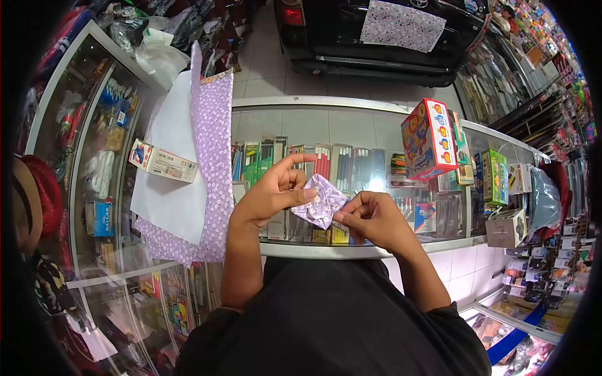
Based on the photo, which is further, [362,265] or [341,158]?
[341,158]

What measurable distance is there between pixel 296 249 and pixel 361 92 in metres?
1.593

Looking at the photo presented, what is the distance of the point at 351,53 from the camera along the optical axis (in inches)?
64.29

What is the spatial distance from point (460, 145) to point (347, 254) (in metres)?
0.350

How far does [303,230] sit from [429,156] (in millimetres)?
427

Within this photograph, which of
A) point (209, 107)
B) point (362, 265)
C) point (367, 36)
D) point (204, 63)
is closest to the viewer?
point (362, 265)

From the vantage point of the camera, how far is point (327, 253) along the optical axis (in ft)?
1.234

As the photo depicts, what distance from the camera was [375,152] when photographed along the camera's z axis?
61.3 centimetres

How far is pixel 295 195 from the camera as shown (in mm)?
282

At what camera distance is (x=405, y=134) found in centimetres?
40.0

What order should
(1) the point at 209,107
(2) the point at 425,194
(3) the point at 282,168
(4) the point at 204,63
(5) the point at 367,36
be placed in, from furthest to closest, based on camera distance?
(4) the point at 204,63
(5) the point at 367,36
(2) the point at 425,194
(1) the point at 209,107
(3) the point at 282,168

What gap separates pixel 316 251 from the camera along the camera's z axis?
14.86 inches

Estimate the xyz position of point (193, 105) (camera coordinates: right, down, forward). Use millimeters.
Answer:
(-258, -177, 350)

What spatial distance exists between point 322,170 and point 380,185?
19.7cm

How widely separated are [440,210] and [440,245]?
25.5cm

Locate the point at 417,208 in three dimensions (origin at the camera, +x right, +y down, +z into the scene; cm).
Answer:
(36.6, 7.8, 56.7)

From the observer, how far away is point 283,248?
375 mm

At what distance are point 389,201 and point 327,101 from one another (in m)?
0.291

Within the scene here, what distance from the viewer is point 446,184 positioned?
0.555m

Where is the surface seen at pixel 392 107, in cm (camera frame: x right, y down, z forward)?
(21.3, -19.5, 42.8)

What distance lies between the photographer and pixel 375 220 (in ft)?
0.869

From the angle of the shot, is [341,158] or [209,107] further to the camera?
[341,158]
